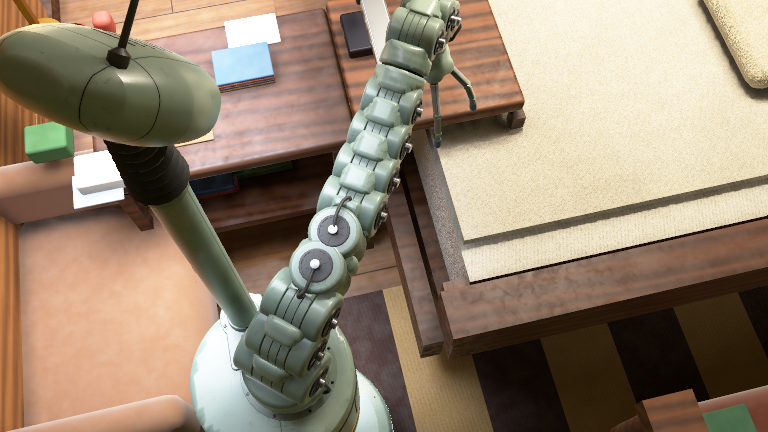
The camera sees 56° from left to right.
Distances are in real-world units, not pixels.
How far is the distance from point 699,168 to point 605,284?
43.5 centimetres

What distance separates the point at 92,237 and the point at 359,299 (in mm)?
857

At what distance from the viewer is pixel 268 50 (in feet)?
6.205

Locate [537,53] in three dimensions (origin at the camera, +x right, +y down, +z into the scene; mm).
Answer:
(435, -461, 2052)

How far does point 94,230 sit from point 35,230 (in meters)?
0.169

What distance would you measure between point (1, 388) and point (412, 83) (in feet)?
4.178

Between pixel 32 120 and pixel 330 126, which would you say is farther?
pixel 32 120

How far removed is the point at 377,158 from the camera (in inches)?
45.26

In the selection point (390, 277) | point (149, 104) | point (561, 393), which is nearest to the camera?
point (149, 104)

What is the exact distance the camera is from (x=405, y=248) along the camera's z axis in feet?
6.959

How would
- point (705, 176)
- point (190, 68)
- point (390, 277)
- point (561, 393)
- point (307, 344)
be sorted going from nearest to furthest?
1. point (190, 68)
2. point (307, 344)
3. point (705, 176)
4. point (561, 393)
5. point (390, 277)

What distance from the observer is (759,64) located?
1.934m

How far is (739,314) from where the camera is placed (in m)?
2.384

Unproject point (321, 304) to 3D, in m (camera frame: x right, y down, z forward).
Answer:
(-0.095, 0.134, 1.098)

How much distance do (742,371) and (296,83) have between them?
1.662 m

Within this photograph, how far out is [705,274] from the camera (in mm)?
1772

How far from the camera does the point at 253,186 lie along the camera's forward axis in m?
2.175

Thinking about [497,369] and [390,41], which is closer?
[390,41]

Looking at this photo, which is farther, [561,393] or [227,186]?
[561,393]

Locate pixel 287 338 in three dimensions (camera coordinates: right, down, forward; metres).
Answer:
(-0.147, 0.186, 1.099)

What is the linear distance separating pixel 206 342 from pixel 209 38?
978 mm

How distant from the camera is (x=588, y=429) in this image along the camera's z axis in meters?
2.234

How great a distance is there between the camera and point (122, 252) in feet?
6.518
